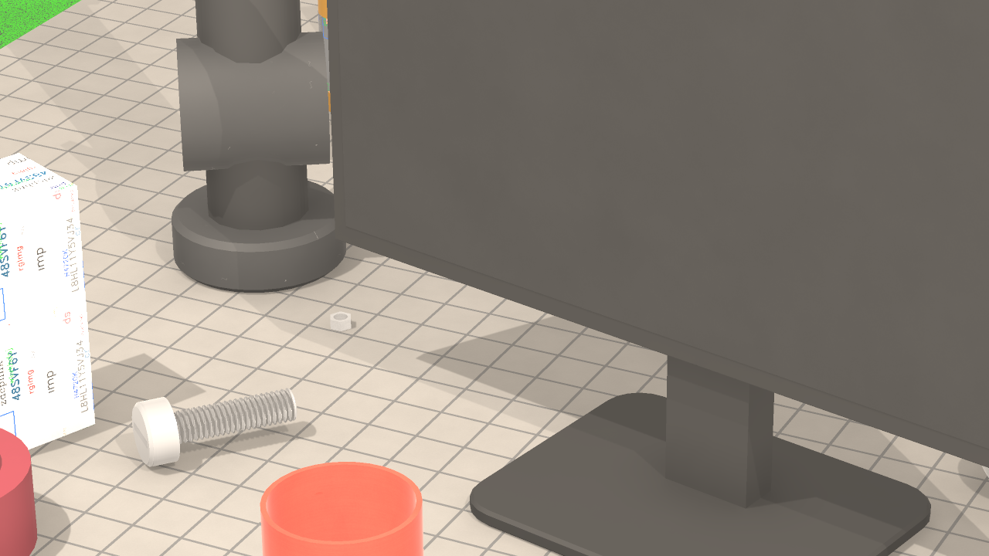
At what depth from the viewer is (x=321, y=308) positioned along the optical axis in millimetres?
2006

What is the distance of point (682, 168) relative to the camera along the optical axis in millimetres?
1686

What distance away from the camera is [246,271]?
2015 millimetres

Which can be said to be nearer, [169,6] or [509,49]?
[509,49]

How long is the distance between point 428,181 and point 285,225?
244 mm

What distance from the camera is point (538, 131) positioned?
1.742m

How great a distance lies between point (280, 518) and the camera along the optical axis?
5.325ft

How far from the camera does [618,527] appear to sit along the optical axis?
5.718 ft

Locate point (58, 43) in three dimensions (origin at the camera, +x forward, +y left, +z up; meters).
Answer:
(2.406, 0.331, 0.178)

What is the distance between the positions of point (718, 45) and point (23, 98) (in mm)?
814

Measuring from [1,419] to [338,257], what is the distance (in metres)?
0.305

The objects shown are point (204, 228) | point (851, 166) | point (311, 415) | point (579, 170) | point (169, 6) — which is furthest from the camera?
point (169, 6)

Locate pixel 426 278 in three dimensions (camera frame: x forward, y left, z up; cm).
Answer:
(204.2, 4.4, 0.0)

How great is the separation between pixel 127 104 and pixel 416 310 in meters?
0.396

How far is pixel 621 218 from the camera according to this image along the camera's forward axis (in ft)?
5.664

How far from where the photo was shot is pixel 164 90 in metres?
2.322

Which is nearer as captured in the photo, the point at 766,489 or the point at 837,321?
the point at 837,321
